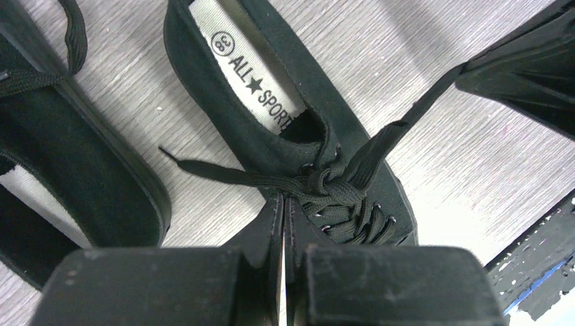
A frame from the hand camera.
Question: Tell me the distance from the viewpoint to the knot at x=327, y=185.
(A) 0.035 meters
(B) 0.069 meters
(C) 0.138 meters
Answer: C

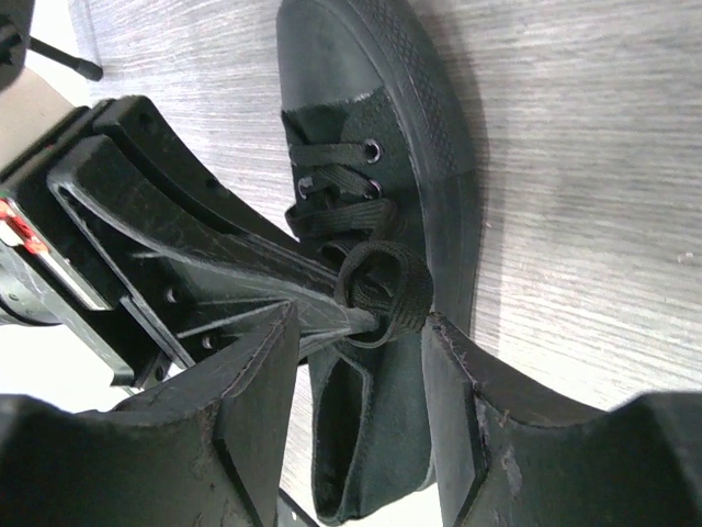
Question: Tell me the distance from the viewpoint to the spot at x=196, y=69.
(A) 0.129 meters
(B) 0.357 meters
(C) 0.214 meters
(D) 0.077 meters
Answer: B

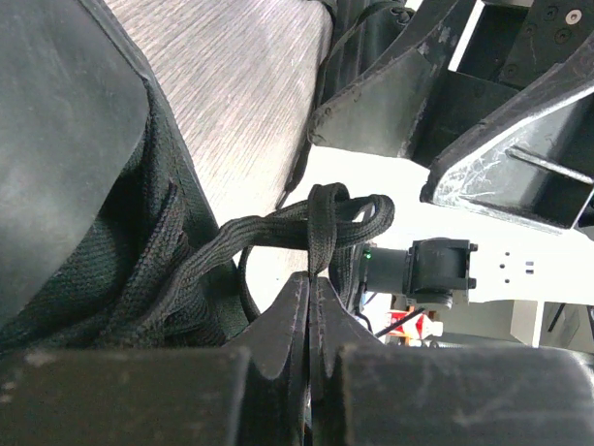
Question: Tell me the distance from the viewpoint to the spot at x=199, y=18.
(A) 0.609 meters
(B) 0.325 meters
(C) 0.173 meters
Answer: C

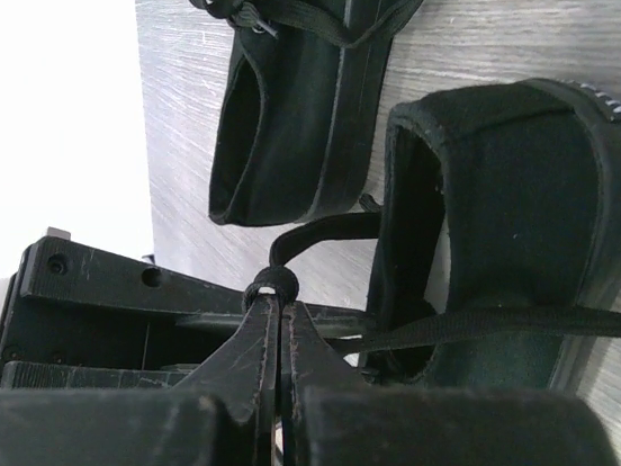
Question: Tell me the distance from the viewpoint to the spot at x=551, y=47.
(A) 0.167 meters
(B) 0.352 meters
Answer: A

